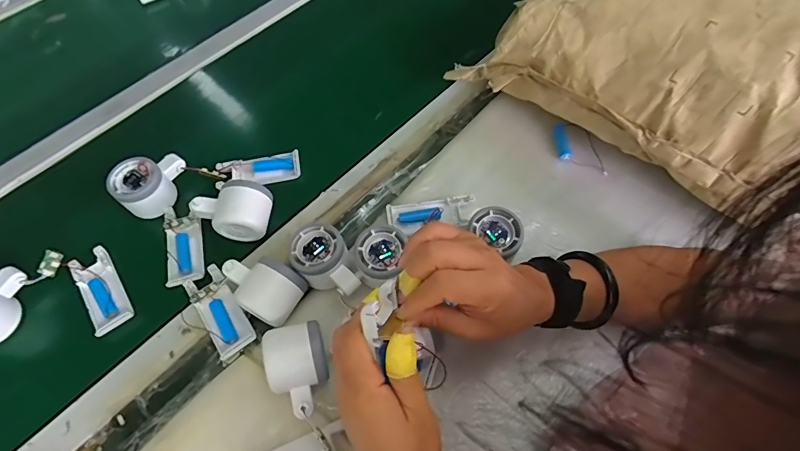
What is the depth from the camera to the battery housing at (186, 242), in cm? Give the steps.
Opposite edges: (171, 207), (174, 286)
Real size across the line of sight ~ 9.3 cm
Size in the image = sqrt((174 - 171)**2 + (286 - 207)**2) = 79 px
Focal length ~ 430 px
Depth = focal length * real size / size in the image = 430 * 9.3 / 79 = 50.6 cm
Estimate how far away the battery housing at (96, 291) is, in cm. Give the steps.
Opposite edges: (73, 259), (106, 333)
Real size across the line of sight ~ 9.1 cm
Size in the image = sqrt((106 - 73)**2 + (333 - 259)**2) = 81 px
Depth = focal length * real size / size in the image = 430 * 9.1 / 81 = 48.3 cm
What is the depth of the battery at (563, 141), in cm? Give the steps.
Opposite edges: (558, 123), (564, 159)
Real size across the line of sight ~ 4.8 cm
Size in the image = sqrt((564 - 558)**2 + (159 - 123)**2) = 36 px
Depth = focal length * real size / size in the image = 430 * 4.8 / 36 = 57.3 cm
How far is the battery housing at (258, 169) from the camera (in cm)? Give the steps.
Opposite edges: (215, 169), (299, 154)
Real size across the line of sight ~ 10.9 cm
Size in the image = sqrt((299 - 215)**2 + (169 - 154)**2) = 85 px
Depth = focal length * real size / size in the image = 430 * 10.9 / 85 = 55.1 cm
